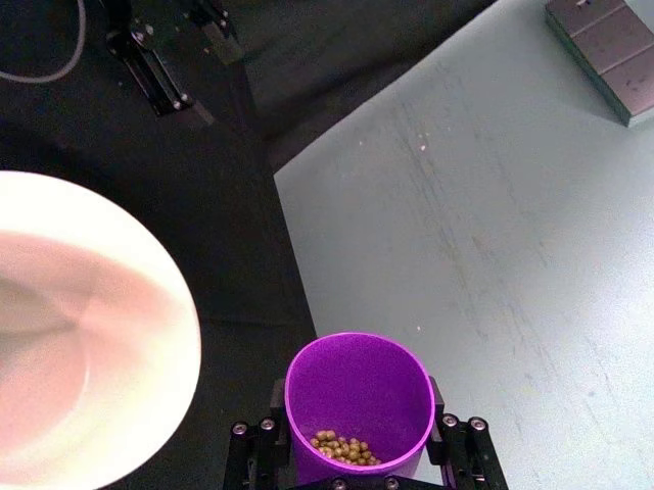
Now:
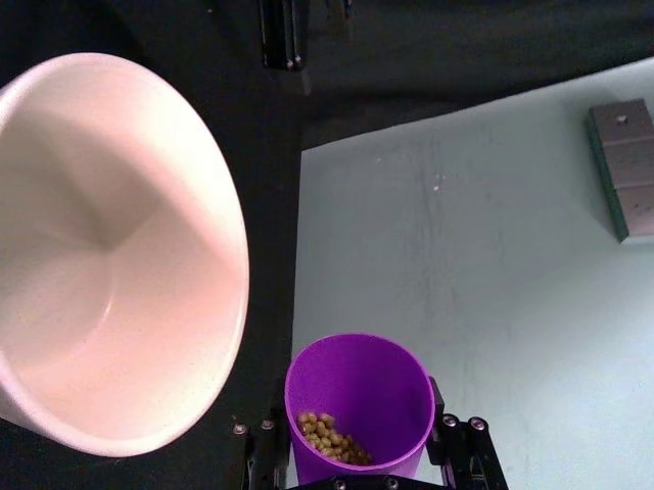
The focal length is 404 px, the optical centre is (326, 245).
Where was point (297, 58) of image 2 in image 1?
[184, 97]
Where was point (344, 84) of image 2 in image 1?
[300, 87]
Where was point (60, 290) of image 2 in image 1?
[36, 373]
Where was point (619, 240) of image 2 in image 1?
[625, 125]
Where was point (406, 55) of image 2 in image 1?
[345, 36]
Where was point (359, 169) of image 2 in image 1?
[346, 159]
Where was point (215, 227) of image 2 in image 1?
[149, 273]
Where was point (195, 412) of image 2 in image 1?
[157, 439]
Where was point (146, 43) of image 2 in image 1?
[65, 137]
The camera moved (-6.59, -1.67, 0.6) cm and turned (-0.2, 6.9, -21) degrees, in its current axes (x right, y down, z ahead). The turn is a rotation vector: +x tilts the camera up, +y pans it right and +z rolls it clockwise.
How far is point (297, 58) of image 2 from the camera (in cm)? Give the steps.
Match in image 1: (184, 97)
Lens distortion: small
Corrected for the turn = (184, 97) rotated by (0.2, -6.9, 21) degrees = (195, 37)
Shift in x = 195 - 297 = -102 px
Pixels from centre = 195 - 326 = -131 px
Depth = (focal length * move right - pixels from centre * move ahead) / shift = (404 * (-6.59) - (-131) * 0.6) / (-102) = (-2662.36 - (-78.6)) / (-102) = -2583.76 / (-102) = 25.3 cm
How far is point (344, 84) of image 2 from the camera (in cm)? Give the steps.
Match in image 1: (300, 87)
Lens distortion: small
Corrected for the turn = (300, 87) rotated by (0.2, -6.9, 21) degrees = (311, 77)
Shift in x = 311 - 344 = -33 px
Pixels from centre = 311 - 326 = -15 px
Depth = (focal length * move right - pixels from centre * move ahead) / shift = (404 * (-6.59) - (-15) * 0.6) / (-33) = (-2662.36 - (-9)) / (-33) = -2653.36 / (-33) = 80.4 cm
